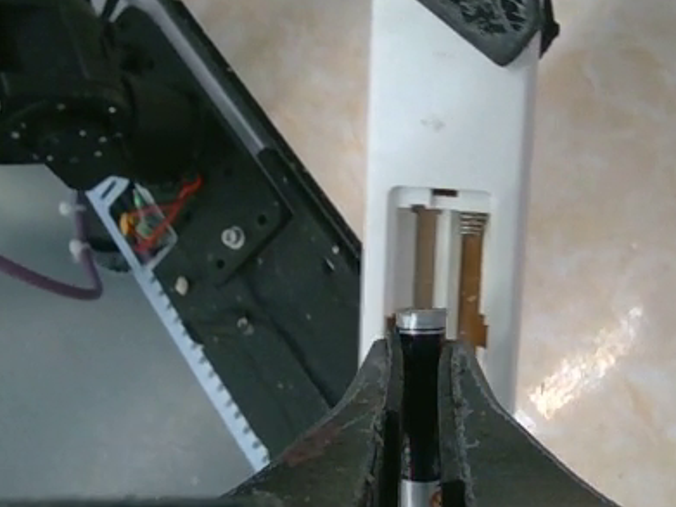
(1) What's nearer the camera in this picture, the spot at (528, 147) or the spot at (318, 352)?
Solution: spot at (528, 147)
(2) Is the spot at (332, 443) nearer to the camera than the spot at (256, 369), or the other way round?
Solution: spot at (332, 443)
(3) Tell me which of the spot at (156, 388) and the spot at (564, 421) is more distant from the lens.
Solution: spot at (156, 388)
